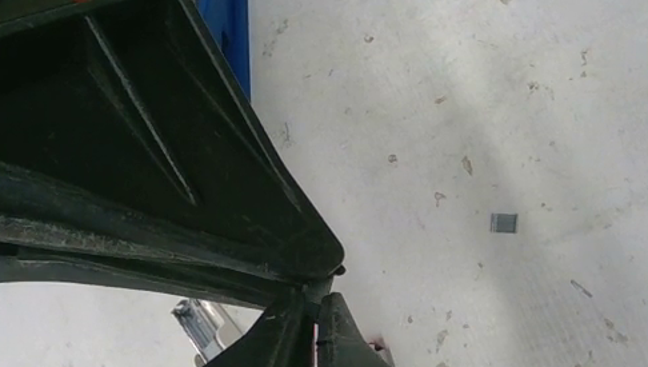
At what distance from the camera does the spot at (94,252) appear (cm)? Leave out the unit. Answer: 13.1
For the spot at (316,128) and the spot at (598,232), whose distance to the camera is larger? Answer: spot at (316,128)
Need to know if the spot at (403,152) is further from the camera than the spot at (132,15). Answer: yes
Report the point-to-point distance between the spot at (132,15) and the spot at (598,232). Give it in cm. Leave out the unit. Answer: 24.6
